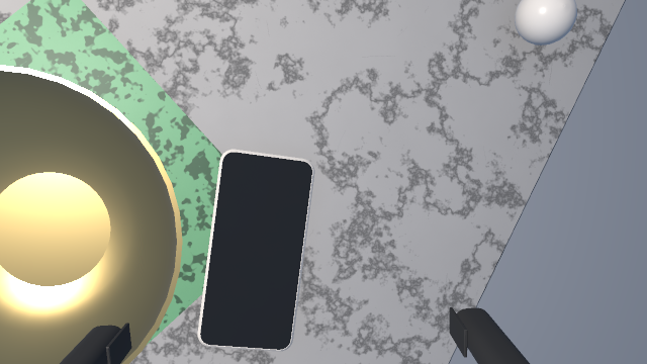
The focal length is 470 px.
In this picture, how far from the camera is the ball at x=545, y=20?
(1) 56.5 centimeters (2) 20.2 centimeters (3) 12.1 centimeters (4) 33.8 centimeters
(4) 33.8 centimeters
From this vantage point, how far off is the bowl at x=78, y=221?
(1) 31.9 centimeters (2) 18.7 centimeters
(1) 31.9 centimeters
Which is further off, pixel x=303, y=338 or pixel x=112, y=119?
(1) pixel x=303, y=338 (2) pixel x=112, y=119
(1) pixel x=303, y=338
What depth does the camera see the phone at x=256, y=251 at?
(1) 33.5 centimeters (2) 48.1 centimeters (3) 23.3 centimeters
(1) 33.5 centimeters
